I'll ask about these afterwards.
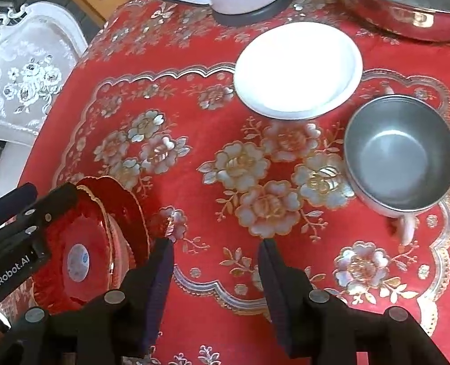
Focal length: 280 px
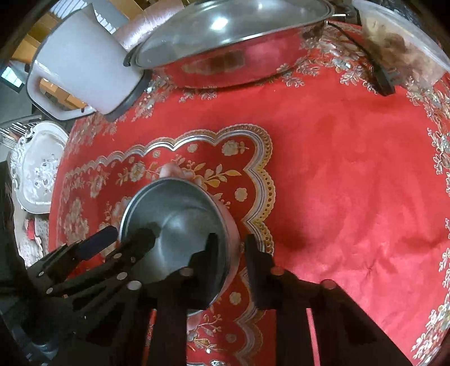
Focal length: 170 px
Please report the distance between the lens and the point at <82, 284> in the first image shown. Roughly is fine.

25 cm.

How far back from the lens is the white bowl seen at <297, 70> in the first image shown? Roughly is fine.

28 cm.

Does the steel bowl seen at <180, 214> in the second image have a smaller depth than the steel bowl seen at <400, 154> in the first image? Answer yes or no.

Yes.

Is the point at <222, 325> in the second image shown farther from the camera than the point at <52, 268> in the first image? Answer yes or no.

No.

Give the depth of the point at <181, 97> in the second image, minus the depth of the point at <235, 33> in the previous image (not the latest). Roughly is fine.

-16 cm.

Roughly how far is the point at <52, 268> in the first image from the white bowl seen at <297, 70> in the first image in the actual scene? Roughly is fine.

36 cm.

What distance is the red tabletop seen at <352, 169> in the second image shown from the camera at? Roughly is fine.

12 cm.

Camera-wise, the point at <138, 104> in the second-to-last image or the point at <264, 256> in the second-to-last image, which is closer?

The point at <264, 256> in the second-to-last image.

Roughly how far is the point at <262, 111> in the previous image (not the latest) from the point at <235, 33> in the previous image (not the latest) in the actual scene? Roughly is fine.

20 cm.

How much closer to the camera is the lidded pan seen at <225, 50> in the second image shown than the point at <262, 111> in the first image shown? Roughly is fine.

15 cm.

